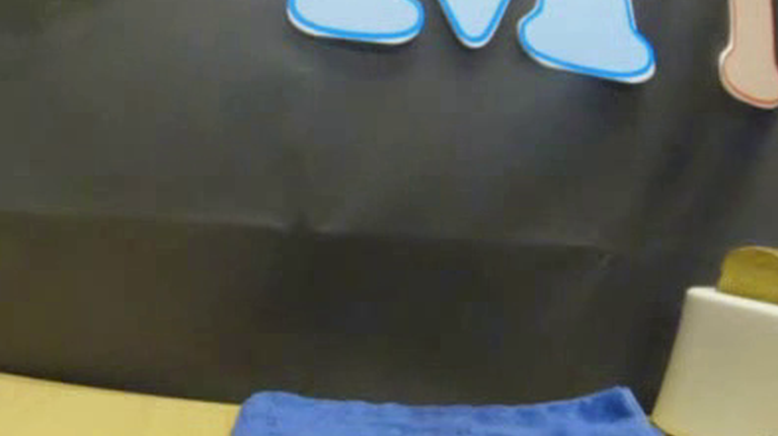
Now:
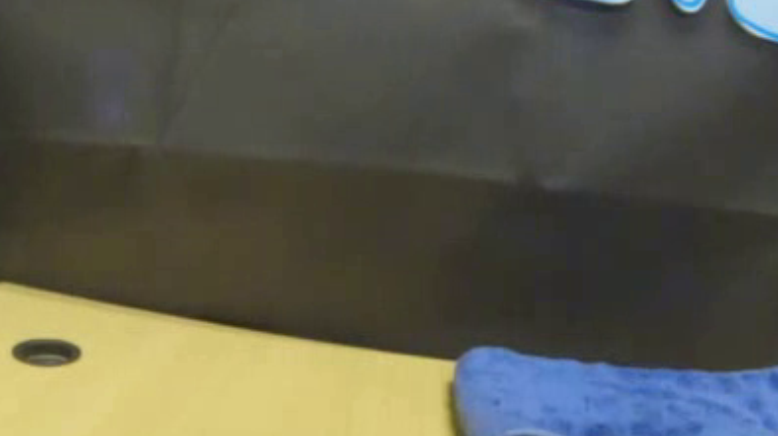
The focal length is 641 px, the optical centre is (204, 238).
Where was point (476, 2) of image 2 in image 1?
[253, 49]
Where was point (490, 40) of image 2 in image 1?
[265, 86]
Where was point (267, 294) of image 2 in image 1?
[50, 344]
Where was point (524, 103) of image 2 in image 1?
[297, 148]
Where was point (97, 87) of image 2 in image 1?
out of view
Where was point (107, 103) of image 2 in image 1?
out of view
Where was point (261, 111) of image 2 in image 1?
[36, 164]
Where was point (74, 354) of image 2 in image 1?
out of view
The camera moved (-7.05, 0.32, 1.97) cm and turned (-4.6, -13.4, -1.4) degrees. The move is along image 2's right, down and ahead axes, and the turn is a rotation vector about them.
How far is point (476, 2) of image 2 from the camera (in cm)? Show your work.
Same point in image 1: (253, 49)
Lens distortion: too large to triangulate
Estimated depth ≈ 51.3 cm
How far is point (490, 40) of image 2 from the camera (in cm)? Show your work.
Same point in image 1: (265, 86)
Lens distortion: too large to triangulate
Estimated depth ≈ 51.8 cm
